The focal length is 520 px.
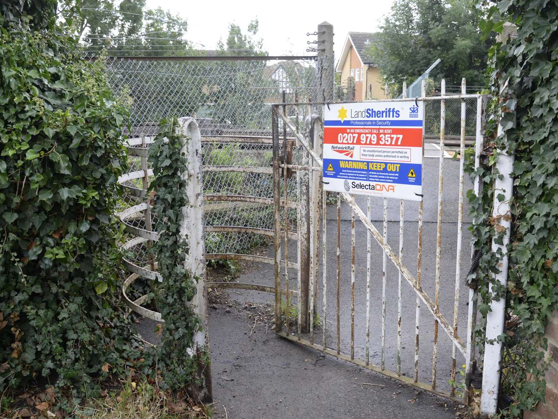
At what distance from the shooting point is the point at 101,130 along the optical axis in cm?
343

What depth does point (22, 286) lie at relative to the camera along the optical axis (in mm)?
3423

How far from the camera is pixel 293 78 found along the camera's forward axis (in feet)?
23.8

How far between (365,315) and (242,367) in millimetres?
1565

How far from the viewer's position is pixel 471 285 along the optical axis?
135 inches

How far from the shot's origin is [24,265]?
136 inches

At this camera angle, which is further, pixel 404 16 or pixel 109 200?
pixel 404 16

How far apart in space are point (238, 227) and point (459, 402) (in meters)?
2.81

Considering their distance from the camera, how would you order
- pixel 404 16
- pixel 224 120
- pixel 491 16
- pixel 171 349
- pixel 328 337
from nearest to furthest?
pixel 491 16 < pixel 171 349 < pixel 328 337 < pixel 224 120 < pixel 404 16

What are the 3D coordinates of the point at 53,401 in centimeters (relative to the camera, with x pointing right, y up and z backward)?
(-148, -126, -344)

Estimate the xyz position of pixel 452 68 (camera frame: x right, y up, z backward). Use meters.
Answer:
(7.77, 6.28, -22.89)

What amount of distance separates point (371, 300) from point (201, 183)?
300 cm

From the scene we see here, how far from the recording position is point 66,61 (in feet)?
13.7

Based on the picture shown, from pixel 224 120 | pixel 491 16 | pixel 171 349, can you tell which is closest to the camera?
pixel 491 16

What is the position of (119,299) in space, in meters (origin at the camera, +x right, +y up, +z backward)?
(-1.34, -0.76, -4.41)

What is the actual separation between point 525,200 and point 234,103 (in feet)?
15.8

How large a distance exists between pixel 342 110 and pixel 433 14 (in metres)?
22.1

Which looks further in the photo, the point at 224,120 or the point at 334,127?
the point at 224,120

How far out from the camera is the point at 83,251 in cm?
351

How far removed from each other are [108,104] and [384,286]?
7.87 ft

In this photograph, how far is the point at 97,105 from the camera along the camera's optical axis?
3.59 m

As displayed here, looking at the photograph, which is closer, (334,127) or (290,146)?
(334,127)

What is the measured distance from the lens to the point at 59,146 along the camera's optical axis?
331 centimetres
